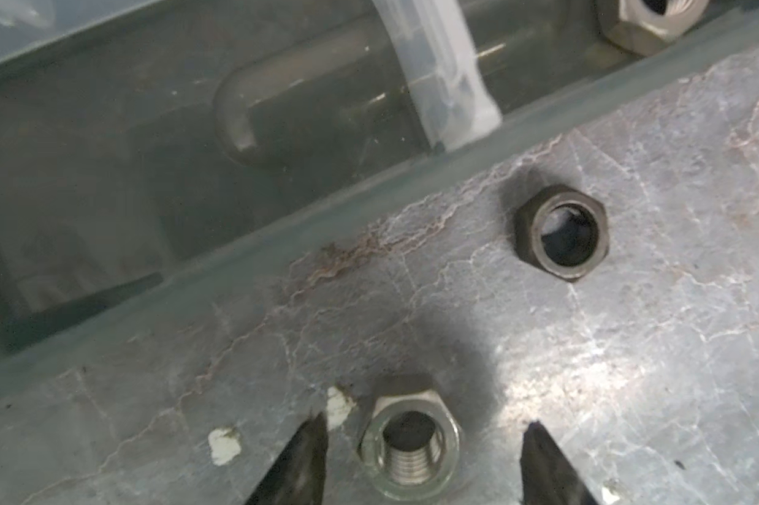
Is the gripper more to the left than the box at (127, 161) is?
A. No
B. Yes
A
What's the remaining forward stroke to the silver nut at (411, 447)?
1.0 centimetres
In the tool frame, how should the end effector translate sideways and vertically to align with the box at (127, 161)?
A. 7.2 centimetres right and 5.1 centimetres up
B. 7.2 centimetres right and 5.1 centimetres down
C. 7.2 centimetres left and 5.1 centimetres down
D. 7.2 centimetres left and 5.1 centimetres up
D
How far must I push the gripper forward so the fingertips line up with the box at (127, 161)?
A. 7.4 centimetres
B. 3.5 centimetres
B
